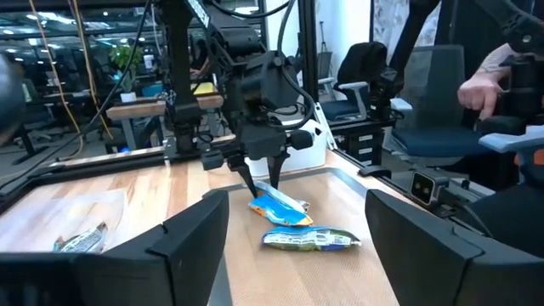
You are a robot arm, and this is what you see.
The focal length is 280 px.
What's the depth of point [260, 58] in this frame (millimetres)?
365 millimetres
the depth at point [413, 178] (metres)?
0.443 metres
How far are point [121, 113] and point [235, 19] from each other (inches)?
68.5 inches
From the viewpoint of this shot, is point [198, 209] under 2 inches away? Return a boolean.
false
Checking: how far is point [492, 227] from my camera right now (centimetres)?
36.0 centimetres
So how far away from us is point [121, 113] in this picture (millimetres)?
1869 millimetres
